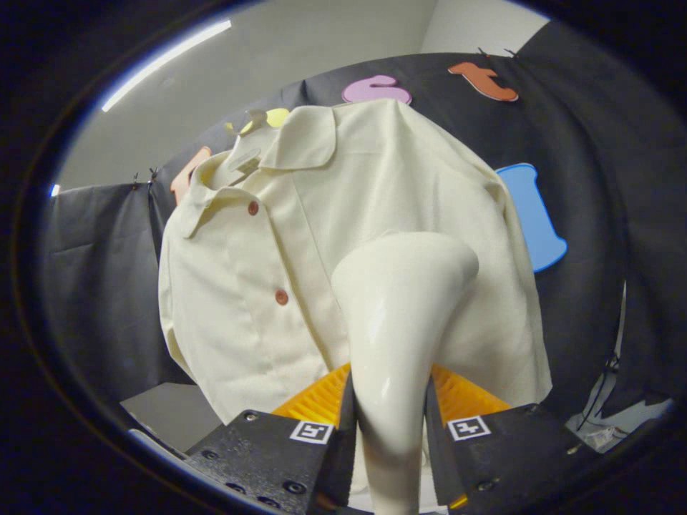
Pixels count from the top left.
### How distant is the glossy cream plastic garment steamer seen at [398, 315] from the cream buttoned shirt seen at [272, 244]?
0.125 meters

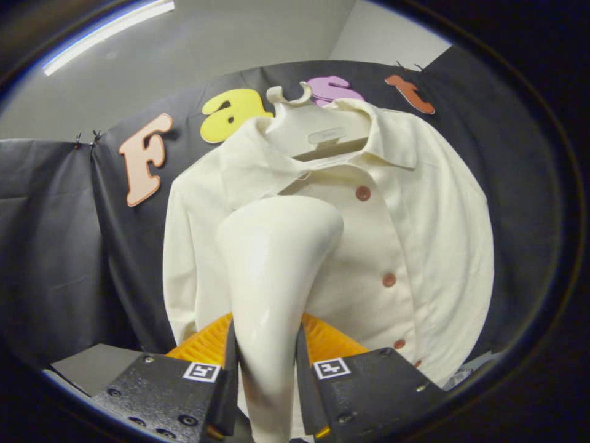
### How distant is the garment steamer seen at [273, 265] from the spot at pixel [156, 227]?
0.544 meters

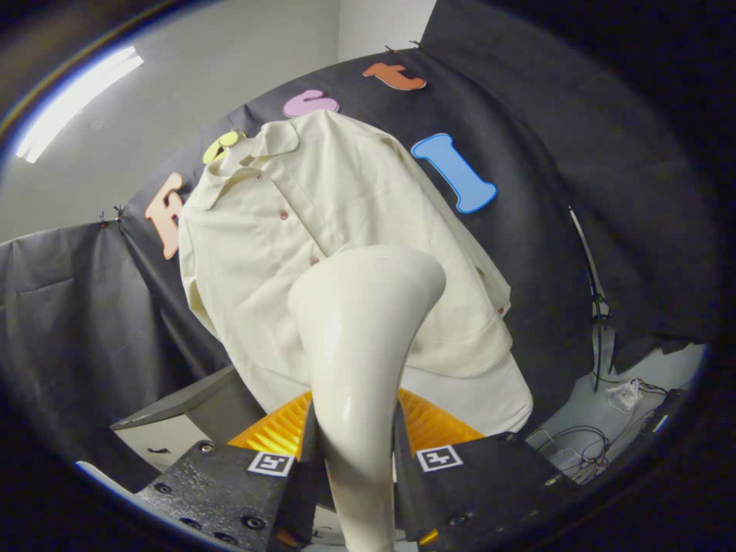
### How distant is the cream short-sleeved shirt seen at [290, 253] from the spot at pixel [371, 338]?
0.252 meters

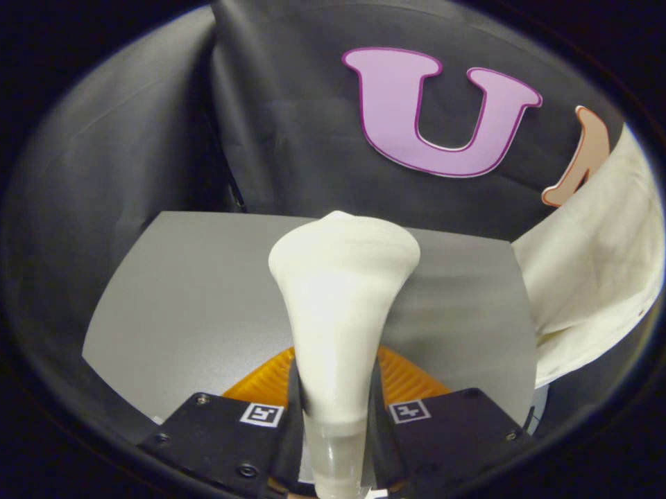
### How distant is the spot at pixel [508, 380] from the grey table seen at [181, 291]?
0.342 meters

